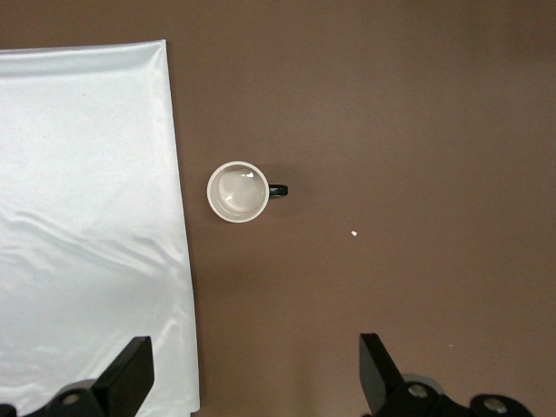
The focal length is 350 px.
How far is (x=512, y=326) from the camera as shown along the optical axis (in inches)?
26.20

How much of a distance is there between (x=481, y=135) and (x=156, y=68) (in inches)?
22.74

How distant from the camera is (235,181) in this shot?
0.62m

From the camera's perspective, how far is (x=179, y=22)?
1.934ft

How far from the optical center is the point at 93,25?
1.926 ft

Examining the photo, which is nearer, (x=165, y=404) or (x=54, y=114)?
(x=54, y=114)

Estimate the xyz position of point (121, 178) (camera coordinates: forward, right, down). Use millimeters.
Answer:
(618, -275, -53)

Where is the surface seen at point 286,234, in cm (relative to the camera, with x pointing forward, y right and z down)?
(63.6, 1.6, 4.8)

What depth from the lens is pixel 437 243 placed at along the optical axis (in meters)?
0.64

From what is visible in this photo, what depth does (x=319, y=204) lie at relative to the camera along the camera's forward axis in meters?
0.63

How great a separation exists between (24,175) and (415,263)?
71.8cm

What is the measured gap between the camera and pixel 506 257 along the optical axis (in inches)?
25.54

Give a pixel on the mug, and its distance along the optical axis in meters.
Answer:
(239, 192), 0.623 meters

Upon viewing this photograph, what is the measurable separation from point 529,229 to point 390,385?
683 mm

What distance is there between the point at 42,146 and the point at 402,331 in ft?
2.40

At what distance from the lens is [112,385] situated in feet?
0.37

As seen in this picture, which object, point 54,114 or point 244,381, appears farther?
point 244,381
